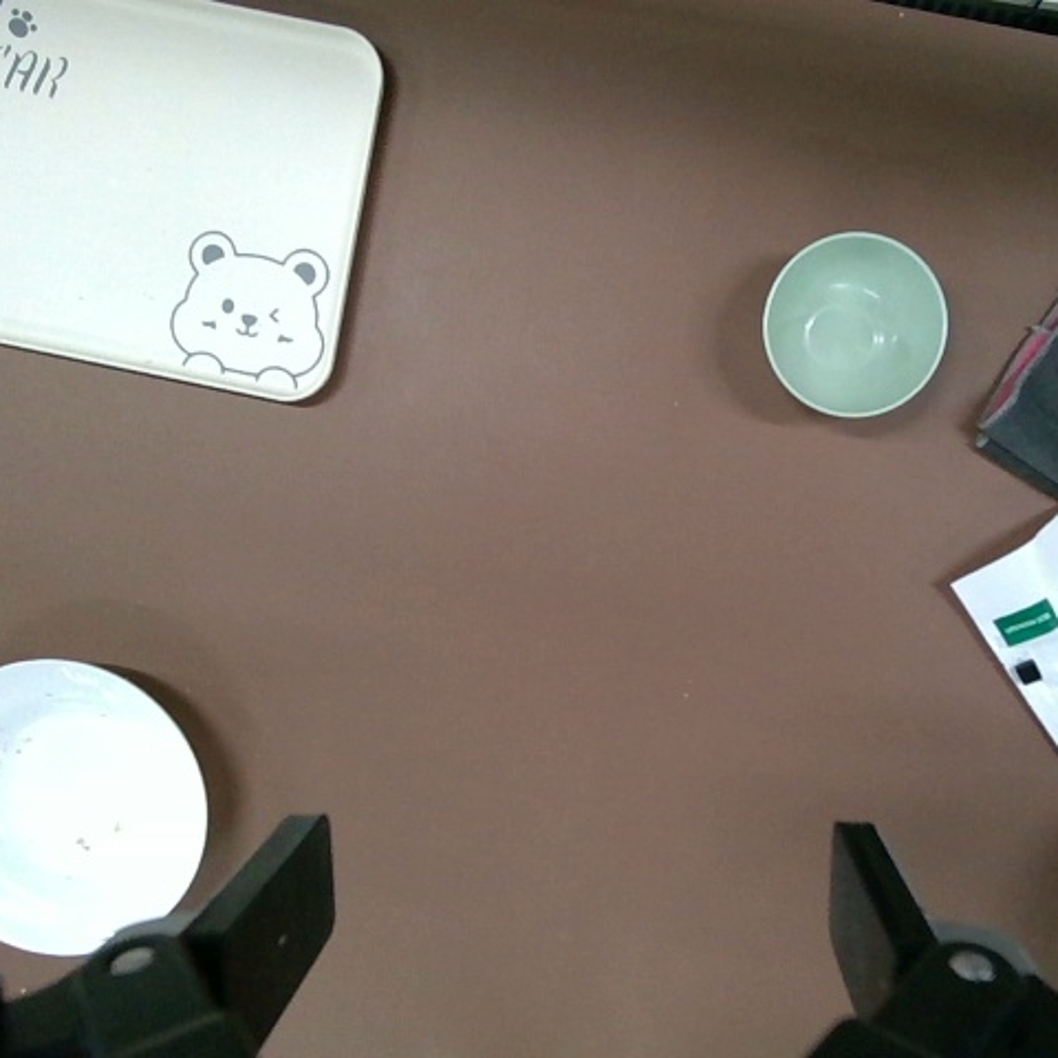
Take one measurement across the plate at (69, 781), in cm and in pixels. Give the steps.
Physical size ≈ 23.0 cm
Edges: (70, 662), (70, 955)
Size in pixels = 955 − 662 = 293 px
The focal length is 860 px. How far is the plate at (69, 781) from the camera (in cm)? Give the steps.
Distance = focal length × physical size / size in pixels = 860 × 23.0 / 293 = 67.5 cm
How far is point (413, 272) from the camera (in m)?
0.616
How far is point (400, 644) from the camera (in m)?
0.638
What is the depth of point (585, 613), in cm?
63.1
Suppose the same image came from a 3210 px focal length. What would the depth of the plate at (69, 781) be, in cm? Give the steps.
Distance = focal length × physical size / size in pixels = 3210 × 23.0 / 293 = 252.0 cm
